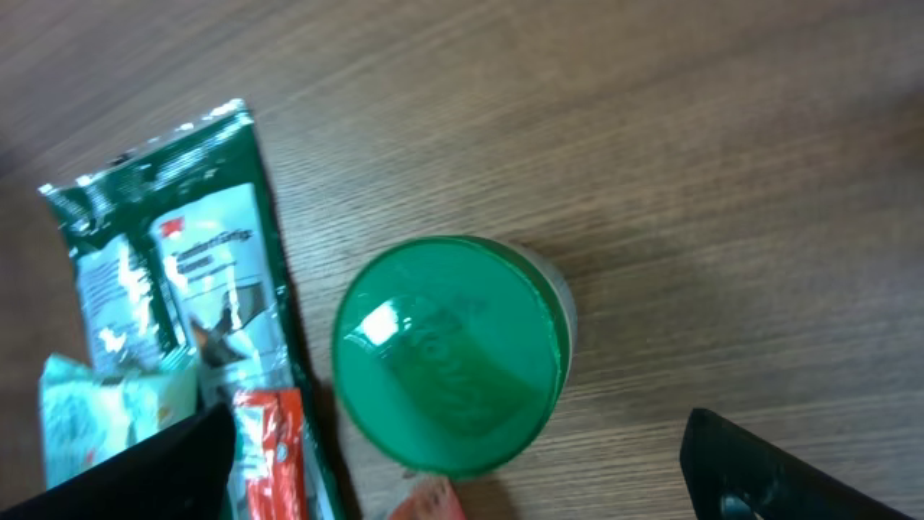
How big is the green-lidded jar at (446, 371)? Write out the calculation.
Physical size: about 6.4 cm
Edge pixels: (425, 470), (475, 237)
Size in the image = sqrt((475 - 425)^2 + (470 - 237)^2) = 238 px
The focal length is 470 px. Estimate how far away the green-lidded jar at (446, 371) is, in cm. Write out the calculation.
Distance = focal length * physical size / size in the image = 470 * 6.4 / 238 = 12.6 cm
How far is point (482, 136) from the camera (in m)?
0.21
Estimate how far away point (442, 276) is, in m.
0.12
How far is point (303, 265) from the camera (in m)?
0.23
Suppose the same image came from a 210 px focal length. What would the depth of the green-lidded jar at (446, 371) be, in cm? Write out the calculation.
Distance = focal length * physical size / size in the image = 210 * 6.4 / 238 = 5.6 cm
